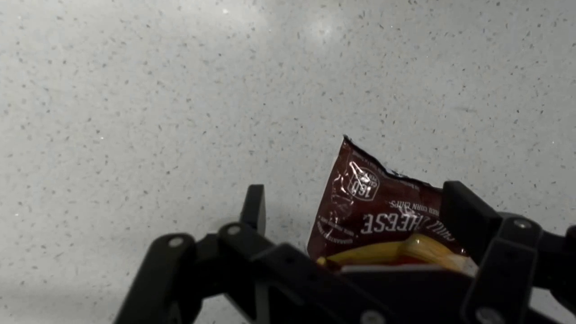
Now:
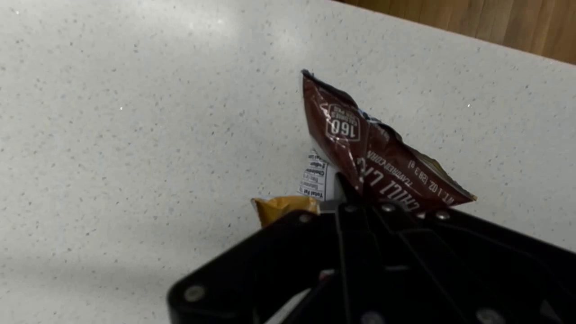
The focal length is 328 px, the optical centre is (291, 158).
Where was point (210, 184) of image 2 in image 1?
[320, 110]
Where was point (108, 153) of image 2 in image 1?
[193, 66]
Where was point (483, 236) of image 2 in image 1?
on the gripper
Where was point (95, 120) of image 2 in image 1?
[177, 23]
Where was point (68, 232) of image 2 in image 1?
[143, 171]
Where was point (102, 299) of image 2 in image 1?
hidden
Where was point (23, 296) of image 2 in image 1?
[89, 253]
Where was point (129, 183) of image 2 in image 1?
[219, 107]
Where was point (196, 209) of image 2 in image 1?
[302, 143]
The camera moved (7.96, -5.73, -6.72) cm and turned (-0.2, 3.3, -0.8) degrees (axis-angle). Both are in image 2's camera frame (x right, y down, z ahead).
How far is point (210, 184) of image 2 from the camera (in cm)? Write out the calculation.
Match in image 1: (320, 110)
Lens distortion: small
Corrected for the turn = (320, 110) rotated by (0.2, -3.3, 0.8) degrees = (302, 109)
Disparity in x = 302 − 210 = 92 px
Pixels from centre = 302 − 291 = 11 px
Depth = (focal length × move right − pixels from centre × move ahead) ÷ disparity = (328 × 7.96 − 11 × (-6.72)) ÷ 92 = (2610.88 − (-73.92)) ÷ 92 = 2684.8 ÷ 92 = 29.2 cm
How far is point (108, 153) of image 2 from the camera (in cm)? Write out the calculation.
Match in image 1: (193, 66)
Lens distortion: small
Corrected for the turn = (193, 66) rotated by (0.2, -3.3, 0.8) degrees = (173, 61)
Disparity in y = 61 − 153 = -92 px
Pixels from centre = 61 − 158 = -97 px
Depth = (focal length × move down − pixels from centre × move ahead) ÷ disparity = (328 × (-5.73) − (-97) × (-6.72)) ÷ (-92) = (-1879.44 − 651.84) ÷ (-92) = -2531.28 ÷ (-92) = 27.5 cm
